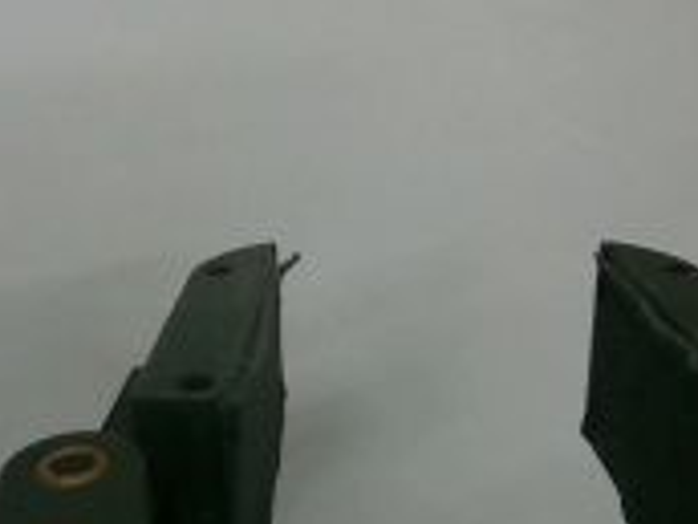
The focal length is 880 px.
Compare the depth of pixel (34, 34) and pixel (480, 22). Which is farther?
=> Pixel (480, 22)
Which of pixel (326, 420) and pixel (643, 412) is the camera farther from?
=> Pixel (326, 420)
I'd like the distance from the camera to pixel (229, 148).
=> 6.1 inches
